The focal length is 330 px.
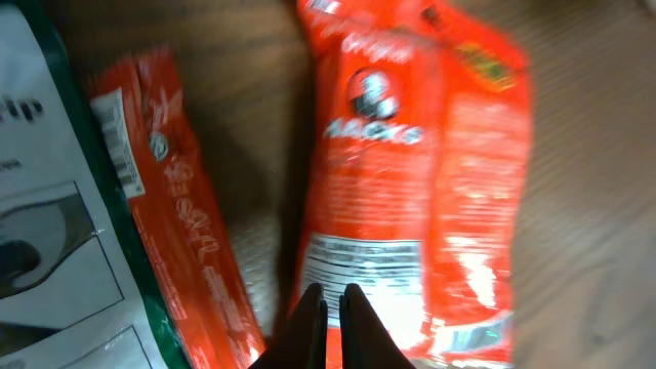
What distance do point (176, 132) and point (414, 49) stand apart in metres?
0.086

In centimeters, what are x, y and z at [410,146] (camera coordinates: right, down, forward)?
(2.7, -1.3, 11.2)

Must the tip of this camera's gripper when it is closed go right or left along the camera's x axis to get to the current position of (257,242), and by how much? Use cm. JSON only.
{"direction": "left", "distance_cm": 2.7}

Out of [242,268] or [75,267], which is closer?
[75,267]

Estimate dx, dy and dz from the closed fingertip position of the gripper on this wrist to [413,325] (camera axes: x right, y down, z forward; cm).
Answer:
(3.0, 1.6, 2.1)

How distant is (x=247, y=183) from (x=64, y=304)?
6.4cm

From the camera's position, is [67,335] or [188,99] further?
[188,99]

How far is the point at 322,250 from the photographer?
110 millimetres

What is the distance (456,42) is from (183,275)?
0.130 m

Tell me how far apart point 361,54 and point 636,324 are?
0.270m

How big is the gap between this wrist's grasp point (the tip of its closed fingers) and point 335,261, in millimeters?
16

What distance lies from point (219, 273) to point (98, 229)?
39 millimetres

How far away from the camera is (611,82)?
8.37 inches

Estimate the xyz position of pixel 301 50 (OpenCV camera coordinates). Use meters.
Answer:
(-0.012, -0.054, 0.134)

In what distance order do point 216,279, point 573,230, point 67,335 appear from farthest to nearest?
point 573,230, point 216,279, point 67,335

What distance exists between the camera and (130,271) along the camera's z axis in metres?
0.102

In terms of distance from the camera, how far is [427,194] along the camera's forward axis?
0.380 feet

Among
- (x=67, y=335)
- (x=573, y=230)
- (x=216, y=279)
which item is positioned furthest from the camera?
(x=573, y=230)

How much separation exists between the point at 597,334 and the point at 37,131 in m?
0.300

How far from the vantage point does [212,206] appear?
0.117 meters

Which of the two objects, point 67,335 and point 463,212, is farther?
point 463,212

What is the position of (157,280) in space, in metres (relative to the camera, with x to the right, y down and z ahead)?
(-0.056, 0.031, 0.106)

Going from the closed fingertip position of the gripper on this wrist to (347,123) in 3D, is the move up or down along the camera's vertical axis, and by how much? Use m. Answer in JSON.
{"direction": "up", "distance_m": 0.053}

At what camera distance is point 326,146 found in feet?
0.359

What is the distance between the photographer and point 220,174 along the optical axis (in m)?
0.123

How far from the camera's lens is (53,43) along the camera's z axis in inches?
3.73

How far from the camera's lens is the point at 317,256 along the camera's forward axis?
111mm
